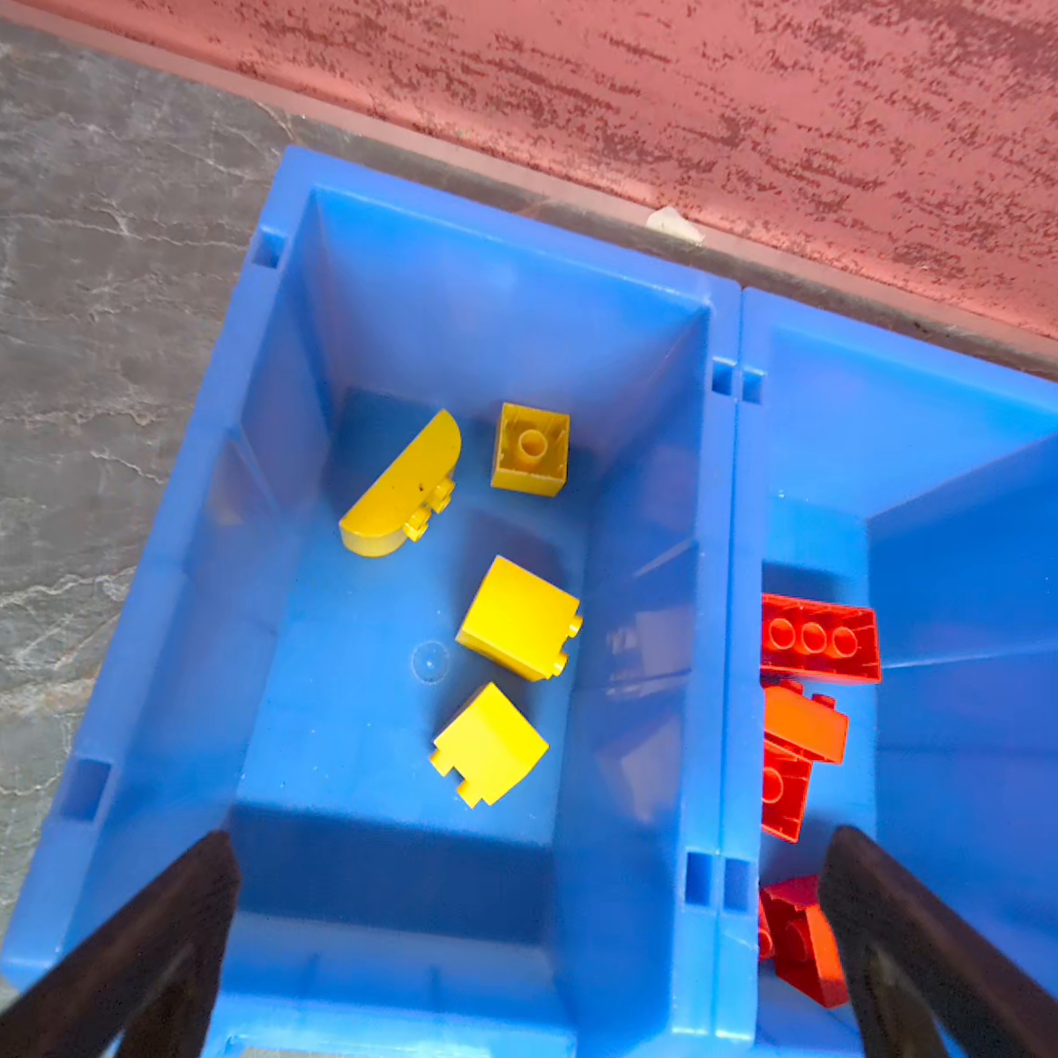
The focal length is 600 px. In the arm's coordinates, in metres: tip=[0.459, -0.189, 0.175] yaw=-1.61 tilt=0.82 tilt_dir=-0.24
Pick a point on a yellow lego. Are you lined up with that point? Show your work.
Yellow lego: at (491, 743)
Going straight down, the gripper lands at: (440, 793)
Offset right in the picture: about 0.016 m
Offset up in the picture: about 0.018 m
Picture right, in the arm's axes = (cos(yaw), sin(yaw)) = (cos(-1.61), sin(-1.61)) = (-0.039, -0.999)
Picture up, in the arm's axes = (-sin(yaw), cos(yaw)) = (0.999, -0.039)
Move = offset right * picture right + offset up * picture up = 0.016 * (-0.039, -0.999) + 0.018 * (0.999, -0.039) = (0.017, -0.017) m
New position = tip + move = (0.459, -0.189) + (0.017, -0.017) = (0.476, -0.206) m
Distance to move = sqrt(0.017^2 + (-0.017)^2) = 0.024 m
Lined up (within 0.02 m)? 0.024 >= 0.02, so no
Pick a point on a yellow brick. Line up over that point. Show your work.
Yellow brick: at (520, 626)
Going straight down, the gripper lands at: (440, 793)
Offset right in the picture: about 0.027 m
Offset up in the picture: about 0.059 m
Picture right, in the arm's axes = (cos(yaw), sin(yaw)) = (cos(-1.61), sin(-1.61)) = (-0.039, -0.999)
Picture up, in the arm's axes = (-sin(yaw), cos(yaw)) = (0.999, -0.039)
Move = offset right * picture right + offset up * picture up = 0.027 * (-0.039, -0.999) + 0.059 * (0.999, -0.039) = (0.058, -0.029) m
New position = tip + move = (0.459, -0.189) + (0.058, -0.029) = (0.517, -0.218) m
Distance to move = sqrt(0.058^2 + (-0.029)^2) = 0.065 m
Already lined up (within 0.02 m)? 0.065 >= 0.02, so no
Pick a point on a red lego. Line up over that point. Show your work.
Red lego: at (820, 637)
Going straight down, the gripper lands at: (440, 793)
Offset right in the picture: about 0.168 m
Offset up in the picture: about 0.061 m
Picture right, in the arm's axes = (cos(yaw), sin(yaw)) = (cos(-1.61), sin(-1.61)) = (-0.039, -0.999)
Picture up, in the arm's axes = (-sin(yaw), cos(yaw)) = (0.999, -0.039)
Move = offset right * picture right + offset up * picture up = 0.168 * (-0.039, -0.999) + 0.061 * (0.999, -0.039) = (0.054, -0.170) m
New position = tip + move = (0.459, -0.189) + (0.054, -0.170) = (0.513, -0.359) m
Distance to move = sqrt(0.054^2 + (-0.170)^2) = 0.178 m
Already lined up (within 0.02 m)? 0.178 >= 0.02, so no
